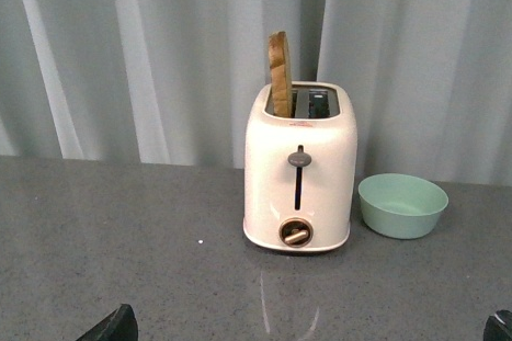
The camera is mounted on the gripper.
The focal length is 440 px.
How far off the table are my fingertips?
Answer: 0.240 meters
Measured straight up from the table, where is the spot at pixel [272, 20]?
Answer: 0.247 meters
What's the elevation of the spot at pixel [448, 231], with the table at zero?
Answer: 0.000 meters
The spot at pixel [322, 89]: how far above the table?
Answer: 0.163 meters
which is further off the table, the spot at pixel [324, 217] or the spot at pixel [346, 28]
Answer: The spot at pixel [346, 28]
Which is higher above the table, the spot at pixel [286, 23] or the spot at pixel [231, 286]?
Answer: The spot at pixel [286, 23]
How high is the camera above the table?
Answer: 0.310 meters
